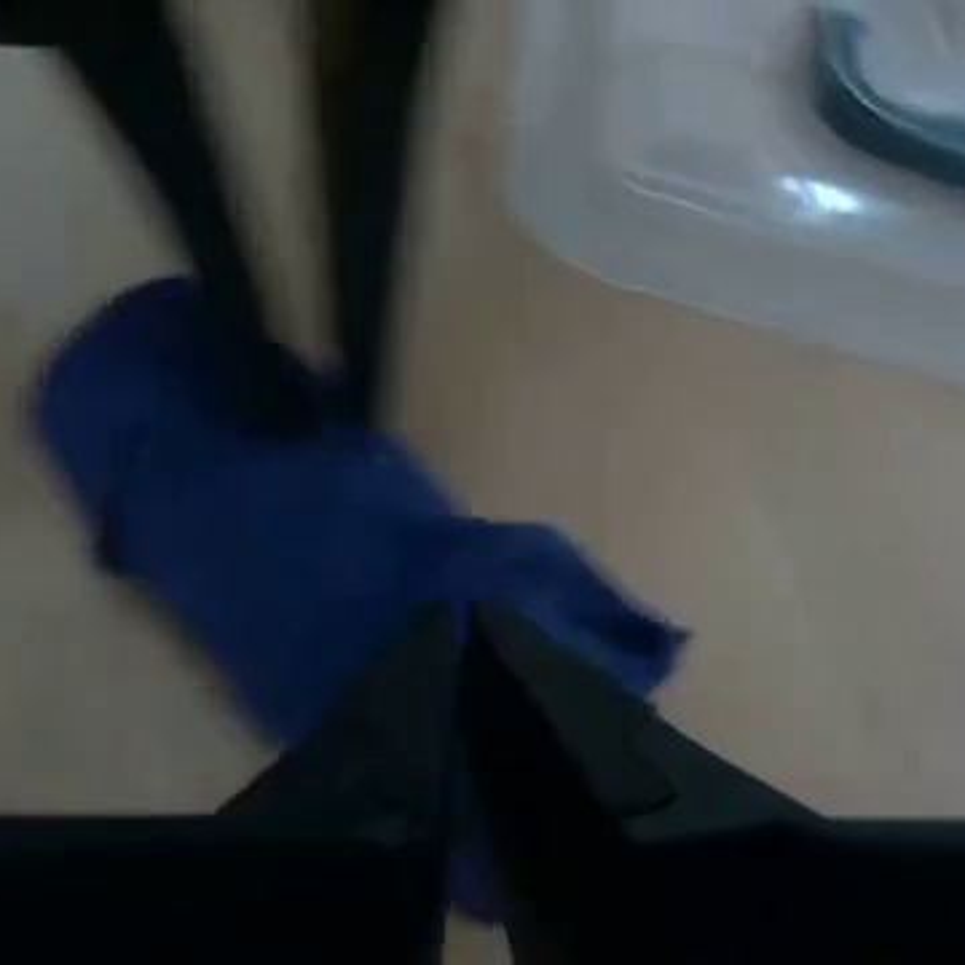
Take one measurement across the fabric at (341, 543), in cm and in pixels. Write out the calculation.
Actual size ≈ 4.6 cm
Endpoints: (236, 697), (404, 452)
Size in pixels = √((404 - 236)² + (697 - 452)²) = 297 px
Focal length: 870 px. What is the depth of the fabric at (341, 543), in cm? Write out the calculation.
Depth = focal length · actual size / size in pixels = 870 · 4.6 / 297 = 13.5 cm
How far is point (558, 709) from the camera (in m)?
0.07
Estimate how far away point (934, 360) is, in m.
0.20
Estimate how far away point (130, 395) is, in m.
0.13
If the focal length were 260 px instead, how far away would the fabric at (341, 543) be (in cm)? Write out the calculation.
Depth = focal length · actual size / size in pixels = 260 · 4.6 / 297 = 4.0 cm
